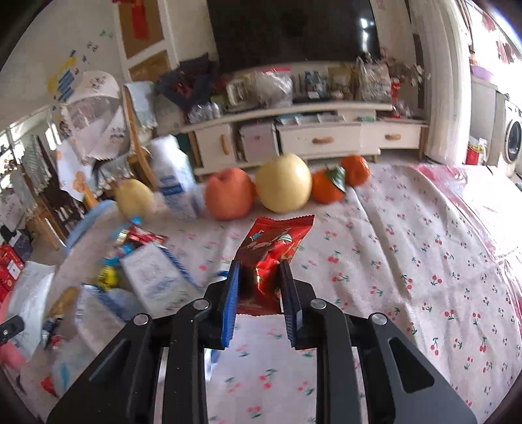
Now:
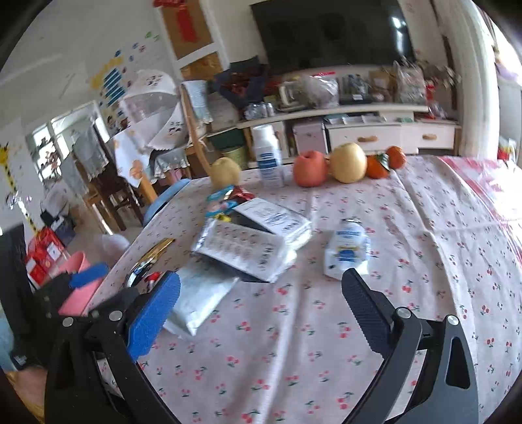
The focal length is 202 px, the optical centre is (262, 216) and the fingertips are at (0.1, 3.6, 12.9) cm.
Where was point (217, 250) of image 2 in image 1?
[91, 333]
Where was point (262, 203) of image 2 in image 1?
[153, 255]
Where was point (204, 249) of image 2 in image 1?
[81, 326]
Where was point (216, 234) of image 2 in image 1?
[90, 309]
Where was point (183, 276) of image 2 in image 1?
[73, 351]
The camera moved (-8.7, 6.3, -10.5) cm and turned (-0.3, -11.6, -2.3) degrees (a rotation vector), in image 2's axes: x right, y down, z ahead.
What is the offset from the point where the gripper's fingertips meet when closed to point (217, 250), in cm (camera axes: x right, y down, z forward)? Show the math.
In image 1: (91, 333)
Lens distortion: too large to triangulate
Depth ≈ 25.1 cm
Right of the camera ≈ -5.7 cm
Down from the camera ≈ 4.5 cm
From the fingertips = (right, down, depth) − fingertips = (-5.7, 4.5, 25.1) − (0.1, 3.6, 12.9) = (-5.8, 0.9, 12.2) cm
Would the fingertips close on that exact spot? no
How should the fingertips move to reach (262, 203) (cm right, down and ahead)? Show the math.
In image 1: (153, 255)
Lens distortion: too large to triangulate
Depth ≈ 34.2 cm
Right of the camera = (x − centre x) × depth / focal length = (262 − 262) × 34.2 / 202 = 0.0 cm
Down from the camera = (y − centre y) × depth / focal length = (203 − 216) × 34.2 / 202 = -2.2 cm
From the fingertips = (right, down, depth) − fingertips = (0.0, -2.2, 34.2) − (0.1, 3.6, 12.9) = (-0.1, -5.8, 21.3) cm
Would the fingertips close on that exact spot? no
